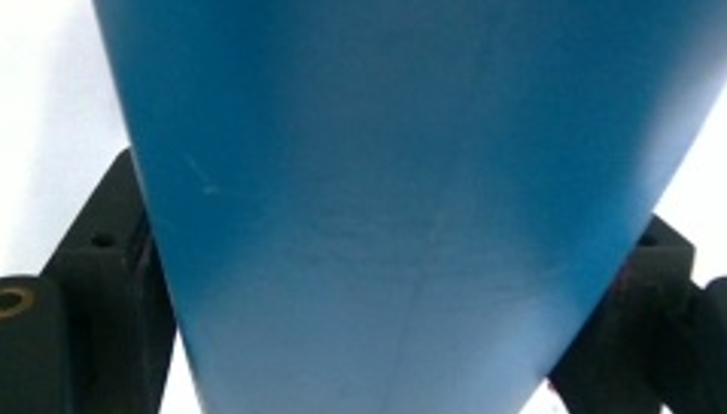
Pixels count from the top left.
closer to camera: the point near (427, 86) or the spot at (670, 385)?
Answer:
The point near (427, 86)
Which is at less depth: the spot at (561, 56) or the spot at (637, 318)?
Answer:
The spot at (561, 56)
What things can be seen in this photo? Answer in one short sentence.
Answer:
A large, smooth blue object sits between two black gripper fingers against a white background.
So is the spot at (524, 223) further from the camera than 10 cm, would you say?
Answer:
No
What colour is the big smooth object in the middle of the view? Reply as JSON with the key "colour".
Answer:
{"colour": "blue"}
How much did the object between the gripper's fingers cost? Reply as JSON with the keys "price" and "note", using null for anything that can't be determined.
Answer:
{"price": null, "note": "The price can't be told from the photo."}
